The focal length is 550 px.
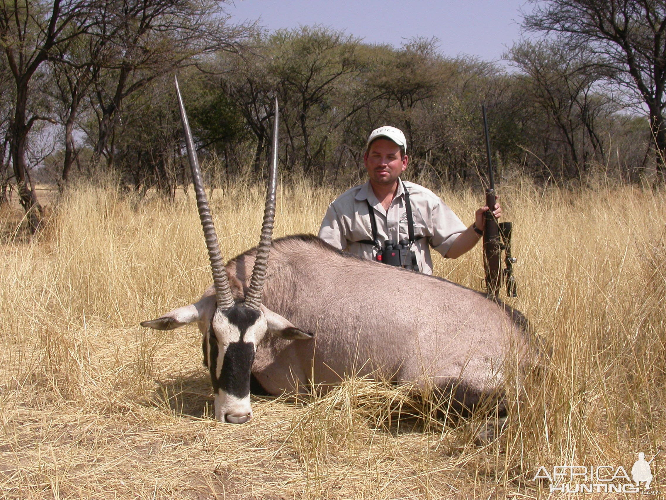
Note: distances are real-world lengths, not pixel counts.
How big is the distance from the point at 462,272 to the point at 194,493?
3659 mm

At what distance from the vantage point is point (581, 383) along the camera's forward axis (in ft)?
8.59

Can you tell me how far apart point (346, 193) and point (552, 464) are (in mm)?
2559

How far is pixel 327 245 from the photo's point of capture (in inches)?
139

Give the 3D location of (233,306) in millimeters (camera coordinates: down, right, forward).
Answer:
(307, -540, 2959)

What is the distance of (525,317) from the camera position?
3111mm

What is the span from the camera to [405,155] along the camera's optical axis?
14.2 feet

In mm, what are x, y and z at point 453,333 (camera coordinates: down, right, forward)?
(441, 639, 2889)

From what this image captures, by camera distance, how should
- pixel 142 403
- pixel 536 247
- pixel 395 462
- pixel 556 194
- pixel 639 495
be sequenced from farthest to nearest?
pixel 556 194
pixel 536 247
pixel 142 403
pixel 395 462
pixel 639 495

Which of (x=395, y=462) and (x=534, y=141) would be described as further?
(x=534, y=141)

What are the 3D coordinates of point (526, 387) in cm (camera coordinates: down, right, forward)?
(66, 92, 261)

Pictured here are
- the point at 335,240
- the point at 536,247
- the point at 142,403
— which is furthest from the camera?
the point at 536,247

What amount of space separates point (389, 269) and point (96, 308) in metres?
2.96

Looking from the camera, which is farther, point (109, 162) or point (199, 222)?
point (109, 162)

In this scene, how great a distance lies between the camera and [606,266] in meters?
4.35

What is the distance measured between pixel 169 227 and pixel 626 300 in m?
4.74

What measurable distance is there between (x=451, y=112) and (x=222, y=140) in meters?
7.45

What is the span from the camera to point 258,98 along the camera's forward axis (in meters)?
17.4

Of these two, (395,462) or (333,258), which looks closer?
(395,462)

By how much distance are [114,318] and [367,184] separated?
8.21ft

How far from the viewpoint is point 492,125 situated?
17422 mm

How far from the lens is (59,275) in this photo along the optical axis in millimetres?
5172

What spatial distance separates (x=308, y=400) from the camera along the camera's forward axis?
3.20m
